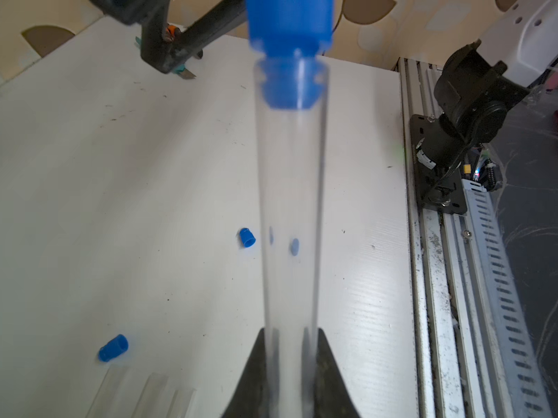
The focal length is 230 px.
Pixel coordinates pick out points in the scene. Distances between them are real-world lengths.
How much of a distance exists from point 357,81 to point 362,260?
14.88 inches

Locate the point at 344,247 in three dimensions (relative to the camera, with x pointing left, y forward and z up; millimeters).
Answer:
(-87, 300, -47)

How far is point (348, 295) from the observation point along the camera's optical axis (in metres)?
0.270

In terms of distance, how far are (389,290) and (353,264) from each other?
0.049 m

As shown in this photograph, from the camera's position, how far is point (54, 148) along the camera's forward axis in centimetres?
36.4

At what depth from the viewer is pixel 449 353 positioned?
24.2 cm

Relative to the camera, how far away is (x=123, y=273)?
275mm

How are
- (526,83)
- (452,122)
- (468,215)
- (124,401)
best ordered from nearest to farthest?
(124,401) → (526,83) → (452,122) → (468,215)

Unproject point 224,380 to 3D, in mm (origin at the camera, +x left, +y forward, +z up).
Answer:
(51, 227, -154)

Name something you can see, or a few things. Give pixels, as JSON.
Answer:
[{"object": "clear test tube", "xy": [291, 217]}, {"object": "blue stopper", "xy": [289, 54]}]

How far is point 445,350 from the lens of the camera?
0.243m

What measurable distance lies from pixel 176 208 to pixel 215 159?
0.092 meters

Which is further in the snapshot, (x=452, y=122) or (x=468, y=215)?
(x=468, y=215)

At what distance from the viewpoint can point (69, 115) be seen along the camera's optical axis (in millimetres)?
400

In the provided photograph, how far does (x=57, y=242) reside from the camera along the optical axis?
292mm

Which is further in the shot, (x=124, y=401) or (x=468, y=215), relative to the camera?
(x=468, y=215)

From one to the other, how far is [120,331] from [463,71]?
19.14 inches

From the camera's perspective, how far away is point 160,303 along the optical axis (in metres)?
0.261
